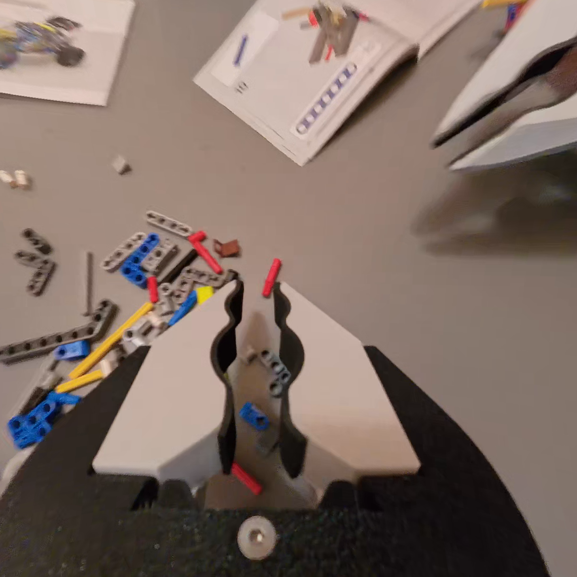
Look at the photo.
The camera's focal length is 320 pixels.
which nearer pixel (358, 293) or pixel (490, 64)	pixel (490, 64)
the open instruction booklet located at (311, 63) depth value	9.1 in
range to the closed booklet located at (19, 38)	9.2 in
viewer distance to pixel (329, 91)	8.9 in
pixel (95, 182) compared to pixel (56, 10), nearer	pixel (95, 182)
pixel (125, 198) distance from lens	7.8 in
